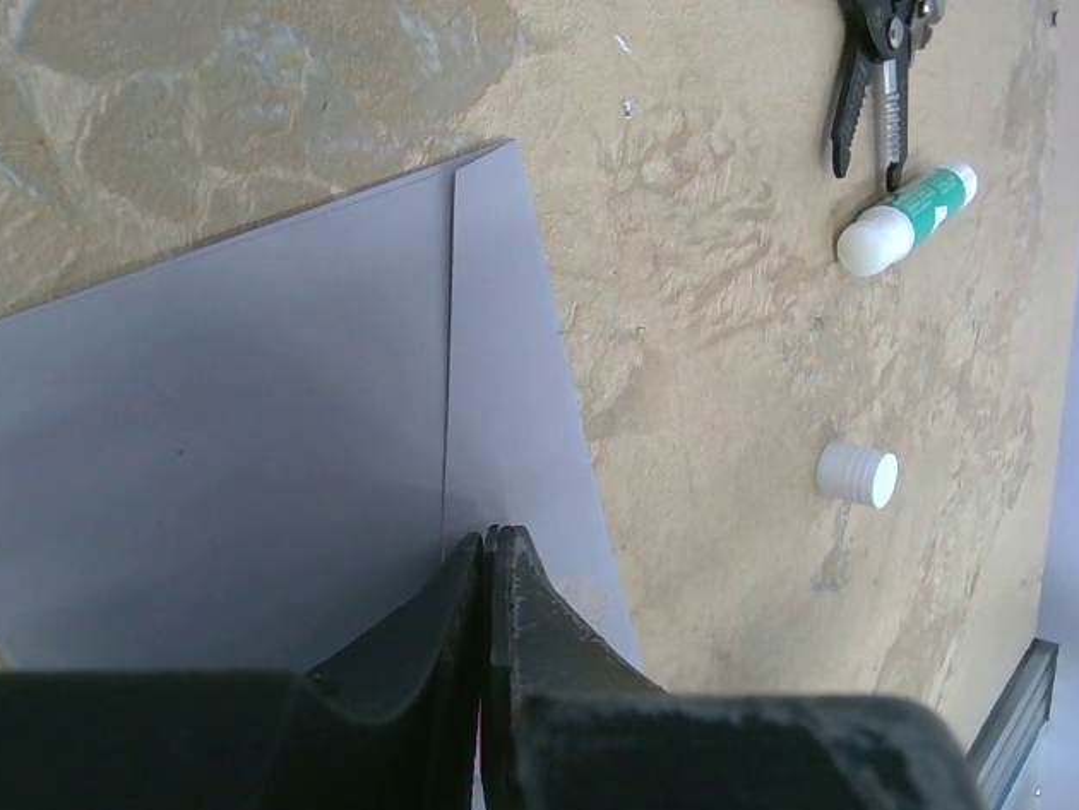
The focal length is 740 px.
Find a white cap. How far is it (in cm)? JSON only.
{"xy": [857, 471], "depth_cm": 25.0}
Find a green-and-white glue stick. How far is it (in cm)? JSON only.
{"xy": [898, 223], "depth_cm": 23.2}
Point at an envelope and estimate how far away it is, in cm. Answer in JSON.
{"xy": [192, 458], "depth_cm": 11.0}
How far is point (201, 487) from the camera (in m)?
0.111
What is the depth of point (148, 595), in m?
0.108
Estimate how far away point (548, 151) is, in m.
0.150
